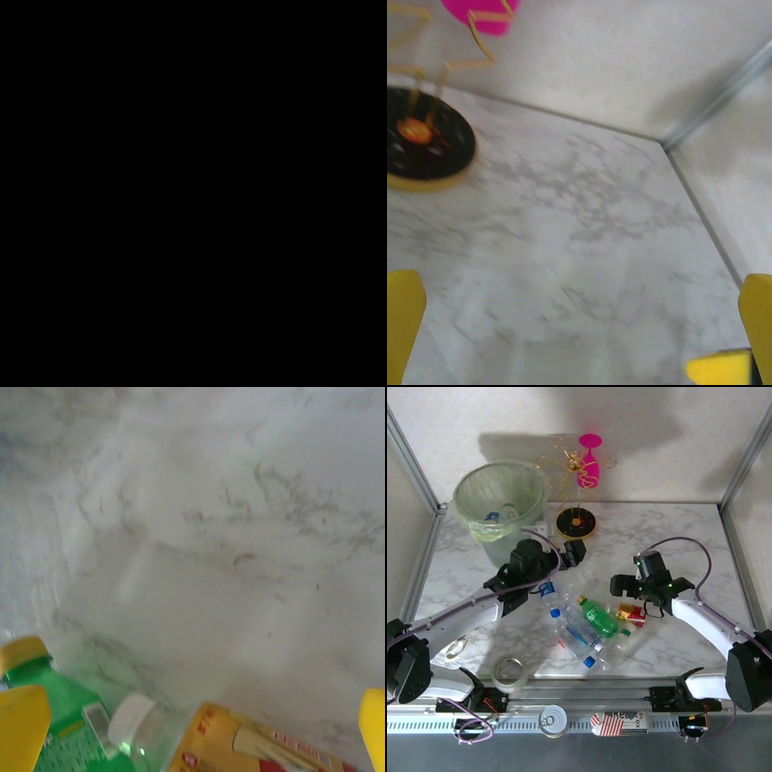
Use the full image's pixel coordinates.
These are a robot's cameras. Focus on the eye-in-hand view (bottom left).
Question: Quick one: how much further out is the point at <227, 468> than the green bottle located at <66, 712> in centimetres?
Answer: 4.0

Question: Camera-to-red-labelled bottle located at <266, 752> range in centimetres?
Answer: 14.0

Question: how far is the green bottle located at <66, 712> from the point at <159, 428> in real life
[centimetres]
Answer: 20.2

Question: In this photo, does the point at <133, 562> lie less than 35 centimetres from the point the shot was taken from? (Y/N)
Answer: Y

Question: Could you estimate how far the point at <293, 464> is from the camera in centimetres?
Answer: 20.1

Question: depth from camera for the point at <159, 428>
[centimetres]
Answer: 23.7

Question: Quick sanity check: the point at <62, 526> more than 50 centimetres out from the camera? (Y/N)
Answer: N

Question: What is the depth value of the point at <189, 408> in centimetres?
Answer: 23.1

